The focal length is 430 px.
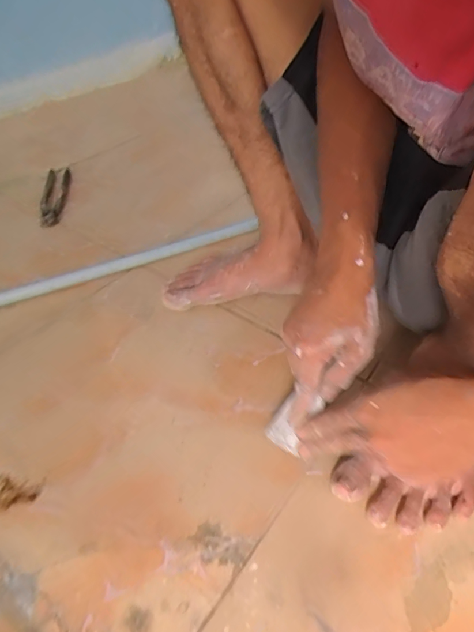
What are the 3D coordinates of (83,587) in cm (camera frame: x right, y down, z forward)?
(-13.0, 23.2, 36.3)

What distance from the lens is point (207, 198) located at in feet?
2.777

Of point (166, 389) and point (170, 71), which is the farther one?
point (170, 71)

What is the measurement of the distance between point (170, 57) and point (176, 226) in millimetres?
956

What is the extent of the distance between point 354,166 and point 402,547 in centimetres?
35.3

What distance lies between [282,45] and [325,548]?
0.500m

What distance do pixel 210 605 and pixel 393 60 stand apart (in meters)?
0.428

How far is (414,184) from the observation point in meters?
0.414

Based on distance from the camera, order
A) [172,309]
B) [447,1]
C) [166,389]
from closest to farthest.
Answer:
[447,1]
[166,389]
[172,309]

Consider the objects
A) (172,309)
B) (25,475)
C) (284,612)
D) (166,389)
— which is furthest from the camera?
(172,309)

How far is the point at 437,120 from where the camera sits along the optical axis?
0.278 metres

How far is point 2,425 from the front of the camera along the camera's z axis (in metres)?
0.478

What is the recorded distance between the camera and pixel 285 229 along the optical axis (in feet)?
1.877

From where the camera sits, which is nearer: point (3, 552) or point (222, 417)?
point (3, 552)

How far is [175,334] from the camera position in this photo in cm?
58.6

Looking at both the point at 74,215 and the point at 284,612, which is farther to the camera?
the point at 74,215

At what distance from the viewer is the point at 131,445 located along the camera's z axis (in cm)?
46.6

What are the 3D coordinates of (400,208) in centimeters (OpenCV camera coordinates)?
(16.7, -11.0, 43.5)

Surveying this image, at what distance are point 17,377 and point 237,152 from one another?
39.0 cm

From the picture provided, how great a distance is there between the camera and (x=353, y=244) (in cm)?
39.3

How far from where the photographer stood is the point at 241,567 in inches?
14.78

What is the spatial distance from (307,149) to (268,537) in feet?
1.341

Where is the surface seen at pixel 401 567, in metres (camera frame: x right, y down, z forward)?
(0.145, 0.223, 0.377)
